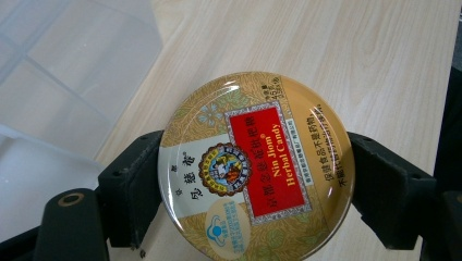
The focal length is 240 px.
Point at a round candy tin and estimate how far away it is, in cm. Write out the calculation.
Pixel: (257, 163)
Opposite edges: (159, 165), (353, 165)
Span in pixels = 353 - 159 = 194 px
Actual span: about 6.6 cm
Distance from the camera = focal length * actual span / span in pixels = 240 * 6.6 / 194 = 8.2 cm
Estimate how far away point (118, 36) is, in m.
0.156
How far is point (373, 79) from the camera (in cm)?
19.7
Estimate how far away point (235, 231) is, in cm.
7.6
